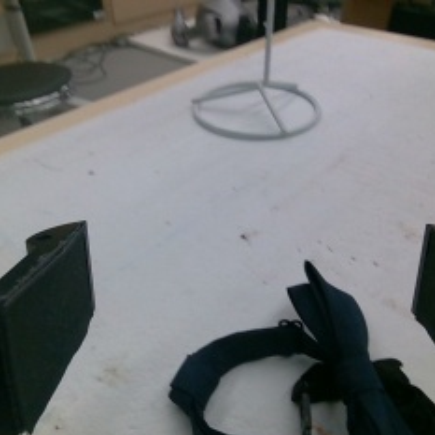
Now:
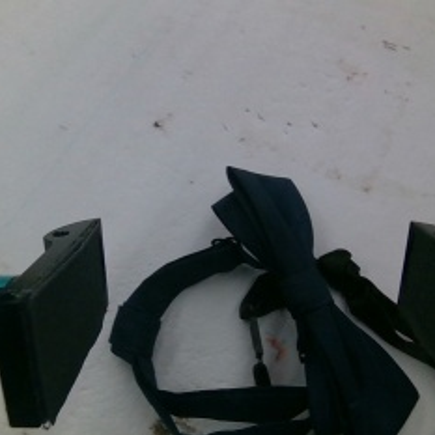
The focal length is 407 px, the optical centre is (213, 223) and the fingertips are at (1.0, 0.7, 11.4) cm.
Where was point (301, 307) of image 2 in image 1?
[355, 387]
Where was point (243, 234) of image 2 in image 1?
[310, 316]
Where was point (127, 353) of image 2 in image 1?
[185, 395]
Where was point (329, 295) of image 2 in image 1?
[381, 384]
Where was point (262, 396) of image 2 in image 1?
out of view
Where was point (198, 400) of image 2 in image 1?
out of view
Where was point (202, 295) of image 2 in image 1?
[259, 373]
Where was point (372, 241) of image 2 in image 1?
[422, 364]
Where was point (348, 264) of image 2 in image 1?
[398, 372]
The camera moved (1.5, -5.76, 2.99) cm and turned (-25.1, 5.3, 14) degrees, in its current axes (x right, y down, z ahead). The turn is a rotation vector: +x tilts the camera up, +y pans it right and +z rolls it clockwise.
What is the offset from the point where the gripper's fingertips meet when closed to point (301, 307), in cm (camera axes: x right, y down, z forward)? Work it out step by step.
Match in image 1: (355, 387)
Lens distortion: small
With the camera's turn undone = (355, 387) rotated by (25.1, -5.3, -14) degrees = (319, 169)
Shift in y = 169 − 307 = -138 px
Pixels from centre = 169 − 223 = -54 px
Depth = (focal length × move down − pixels from centre × move ahead) / shift = (407 × (-5.76) − (-54) × 2.99) / (-138) = (-2344.32 − (-161.46)) / (-138) = -2182.86 / (-138) = 15.8 cm
Right of the camera = (x − centre x) × depth / focal length = (301 − 213) × 15.8 / 407 = 3.4 cm
Down from the camera = (y − centre y) × depth / focal length = (307 − 223) × 15.8 / 407 = 3.3 cm
Offset = (right, down, depth) − fingertips = (3.4, 3.3, 15.8) − (1.0, 0.7, 11.4) = (2.4, 2.6, 4.4) cm
Between the fingers? no
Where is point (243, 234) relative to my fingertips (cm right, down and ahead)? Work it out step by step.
Match in image 1: (310, 316)
Lens distortion: small
With the camera's turn undone = (310, 316) rotated by (25.1, -5.3, -14) degrees = (269, 115)
Shift in y = 115 − 234 = -119 px
Pixels from centre = 115 − 223 = -108 px
Depth = (focal length × move down − pixels from centre × move ahead) / shift = (407 × (-5.76) − (-108) × 2.99) / (-119) = (-2344.32 − (-322.92)) / (-119) = -2021.4 / (-119) = 17.0 cm
Right of the camera = (x − centre x) × depth / focal length = (243 − 213) × 17.0 / 407 = 1.3 cm
Down from the camera = (y − centre y) × depth / focal length = (234 − 223) × 17.0 / 407 = 0.5 cm
Offset = (right, down, depth) − fingertips = (1.3, 0.5, 17.0) − (1.0, 0.7, 11.4) = (0.3, -0.2, 5.6) cm
Between the fingers? no
